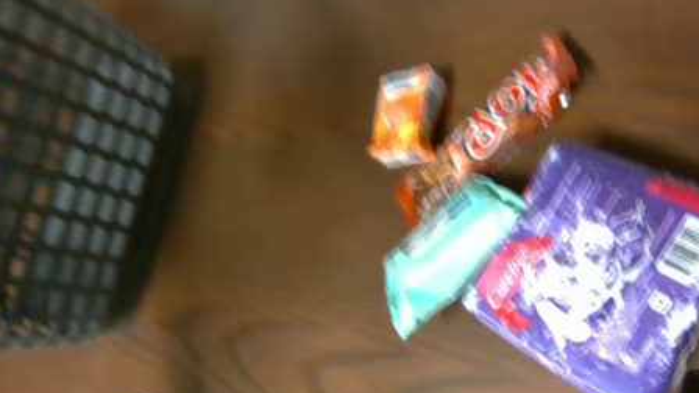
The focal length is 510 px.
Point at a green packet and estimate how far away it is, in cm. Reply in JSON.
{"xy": [434, 264], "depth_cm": 34.9}
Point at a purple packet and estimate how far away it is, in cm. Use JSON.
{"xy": [601, 290], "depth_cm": 27.1}
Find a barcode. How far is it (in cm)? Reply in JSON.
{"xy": [687, 256], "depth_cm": 25.2}
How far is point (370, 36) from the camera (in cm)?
48.8
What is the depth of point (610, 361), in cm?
26.3
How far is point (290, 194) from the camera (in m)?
0.503
